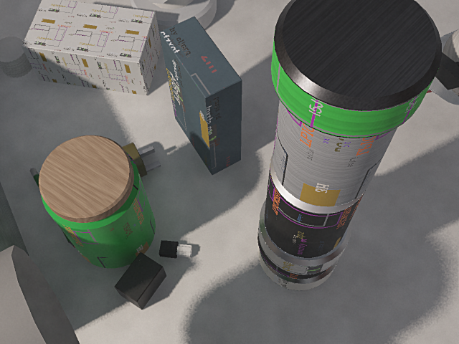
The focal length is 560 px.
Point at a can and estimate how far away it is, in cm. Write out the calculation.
Location: (354, 63)
Edges: (271, 69), (437, 69)
Apparent size = 437 - 271 = 166 px
Actual size ≈ 8.3 cm
Distance from the camera = focal length * actual size / apparent size = 560 * 8.3 / 166 = 28.0 cm
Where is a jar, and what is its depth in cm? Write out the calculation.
Location: (97, 200)
Edges: (62, 229), (137, 171)
Apparent size = sqrt((137 - 62)^2 + (229 - 171)^2) = 95 px
Actual size ≈ 8.5 cm
Distance from the camera = focal length * actual size / apparent size = 560 * 8.5 / 95 = 50.1 cm
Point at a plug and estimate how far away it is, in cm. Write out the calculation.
Location: (174, 249)
Edges: (160, 248), (191, 251)
Apparent size = sqrt((191 - 160)^2 + (251 - 248)^2) = 31 px
Actual size ≈ 3.3 cm
Distance from the camera = focal length * actual size / apparent size = 560 * 3.3 / 31 = 59.6 cm
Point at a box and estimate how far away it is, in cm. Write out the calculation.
Location: (94, 46)
Edges: (26, 35), (159, 54)
Apparent size = sqrt((159 - 26)^2 + (54 - 35)^2) = 134 px
Actual size ≈ 15.9 cm
Distance from the camera = focal length * actual size / apparent size = 560 * 15.9 / 134 = 66.4 cm
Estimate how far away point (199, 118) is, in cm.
56.6
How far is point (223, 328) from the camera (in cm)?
56.9
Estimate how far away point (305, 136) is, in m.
0.321
